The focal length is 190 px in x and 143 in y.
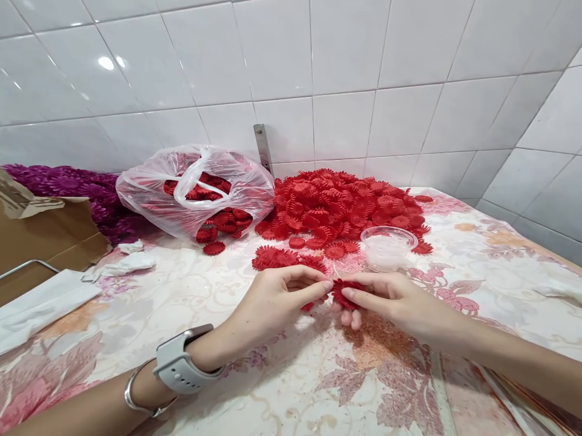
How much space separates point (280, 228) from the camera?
0.387 m

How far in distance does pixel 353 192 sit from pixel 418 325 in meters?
0.330

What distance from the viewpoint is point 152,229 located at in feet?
1.498

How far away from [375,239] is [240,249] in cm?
24.0

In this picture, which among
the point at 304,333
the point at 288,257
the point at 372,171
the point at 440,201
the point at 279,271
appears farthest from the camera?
the point at 372,171

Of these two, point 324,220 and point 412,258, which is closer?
point 412,258

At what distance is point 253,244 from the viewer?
1.233 ft

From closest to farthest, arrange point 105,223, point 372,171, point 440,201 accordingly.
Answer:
point 105,223 → point 440,201 → point 372,171

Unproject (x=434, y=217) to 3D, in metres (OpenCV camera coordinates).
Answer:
(0.312, -0.001, 0.415)

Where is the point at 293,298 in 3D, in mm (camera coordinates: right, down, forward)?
(3, 97, 175)

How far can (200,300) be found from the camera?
10.45 inches

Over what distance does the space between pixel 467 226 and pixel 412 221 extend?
0.113m

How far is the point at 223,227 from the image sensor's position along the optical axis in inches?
15.51

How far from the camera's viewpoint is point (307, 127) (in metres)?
0.512

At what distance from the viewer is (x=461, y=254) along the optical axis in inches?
12.14

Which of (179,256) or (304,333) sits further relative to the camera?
(179,256)

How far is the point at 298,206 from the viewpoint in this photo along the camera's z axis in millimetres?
384

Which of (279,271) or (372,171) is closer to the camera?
(279,271)

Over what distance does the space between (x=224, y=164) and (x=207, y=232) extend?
0.188 m

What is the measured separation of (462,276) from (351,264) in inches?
5.90

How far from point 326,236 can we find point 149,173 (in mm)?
370

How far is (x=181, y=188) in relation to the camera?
0.292 meters

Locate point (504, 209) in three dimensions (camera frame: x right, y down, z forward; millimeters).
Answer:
(630, -32, 561)
